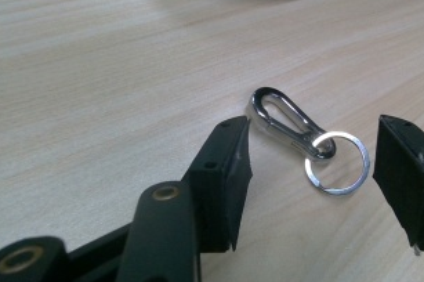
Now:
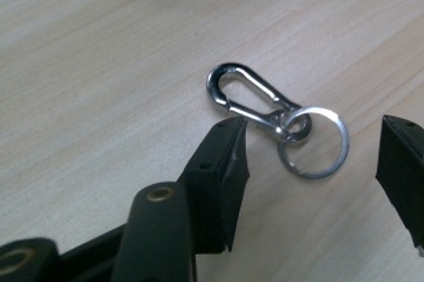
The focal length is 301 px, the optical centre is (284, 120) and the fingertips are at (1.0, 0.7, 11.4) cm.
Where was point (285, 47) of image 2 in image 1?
[311, 84]
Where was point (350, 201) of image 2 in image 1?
[365, 220]
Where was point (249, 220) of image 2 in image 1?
[276, 230]
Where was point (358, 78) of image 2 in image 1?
[371, 115]
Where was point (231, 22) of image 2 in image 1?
[268, 57]
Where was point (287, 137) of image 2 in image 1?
[317, 154]
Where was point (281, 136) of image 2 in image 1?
[311, 153]
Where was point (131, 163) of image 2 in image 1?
[172, 163]
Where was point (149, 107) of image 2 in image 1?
[194, 114]
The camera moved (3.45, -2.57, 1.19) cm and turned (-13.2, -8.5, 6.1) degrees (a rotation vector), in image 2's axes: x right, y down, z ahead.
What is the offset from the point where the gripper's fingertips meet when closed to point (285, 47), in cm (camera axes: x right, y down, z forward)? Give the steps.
In image 1: (311, 84)
Lens distortion: small
Corrected for the turn = (311, 84) rotated by (13.2, 8.5, -6.1) degrees = (352, 3)
Shift in x = 352 - 285 = 67 px
Pixels from centre = 352 - 284 = 68 px
Depth = (focal length · move right - pixels from centre · move ahead) / shift = (301 · 3.45 - 68 · 1.19) / 67 = (1038.45 - 80.92) / 67 = 957.53 / 67 = 14.3 cm
Right of the camera = (x - centre x) · depth / focal length = (285 - 284) · 14.3 / 301 = 0.0 cm
Down from the camera = (y - centre y) · depth / focal length = (47 - 120) · 14.3 / 301 = -3.5 cm
From the fingertips = (right, down, depth) - fingertips = (0.0, -3.5, 14.3) - (1.0, 0.7, 11.4) = (-1.0, -4.2, 2.9) cm
Between the fingers? no
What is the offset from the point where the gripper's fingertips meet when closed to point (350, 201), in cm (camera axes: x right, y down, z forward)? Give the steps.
In image 1: (365, 220)
Lens distortion: small
Corrected for the turn = (365, 220) rotated by (13.2, 8.5, -6.1) degrees = (417, 139)
Shift in x = 417 - 350 = 67 px
Pixels from centre = 417 - 284 = 133 px
Depth = (focal length · move right - pixels from centre · move ahead) / shift = (301 · 3.45 - 133 · 1.19) / 67 = (1038.45 - 158.27) / 67 = 880.18 / 67 = 13.1 cm
Right of the camera = (x - centre x) · depth / focal length = (350 - 284) · 13.1 / 301 = 2.9 cm
Down from the camera = (y - centre y) · depth / focal length = (201 - 120) · 13.1 / 301 = 3.5 cm
From the fingertips = (right, down, depth) - fingertips = (2.9, 3.5, 13.1) - (1.0, 0.7, 11.4) = (1.9, 2.8, 1.7) cm
Between the fingers? no
